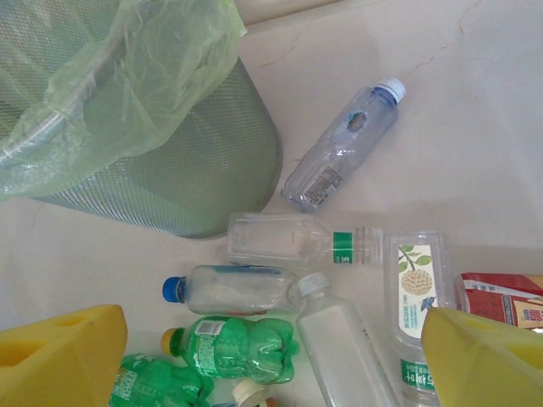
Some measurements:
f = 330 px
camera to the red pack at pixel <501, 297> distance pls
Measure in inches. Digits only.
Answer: 10.4
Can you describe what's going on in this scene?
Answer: Several plastic bottles, some clear and some green, are lying on a pale floor next to a mesh waste bin lined with a thin greenish bag. A red package sits at the right edge. Two yellow gripper fingers reach in from the lower corners.
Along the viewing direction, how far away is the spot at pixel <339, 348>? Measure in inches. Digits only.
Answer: 12.0
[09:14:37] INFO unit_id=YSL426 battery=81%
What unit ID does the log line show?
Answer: The unit ID in the log line is YSL426.
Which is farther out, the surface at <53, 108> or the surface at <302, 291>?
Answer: surface at <302, 291>
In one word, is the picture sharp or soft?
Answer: Soft
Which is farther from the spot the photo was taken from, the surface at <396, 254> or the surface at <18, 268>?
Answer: surface at <18, 268>
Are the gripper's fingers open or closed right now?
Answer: Open, with a wide gap
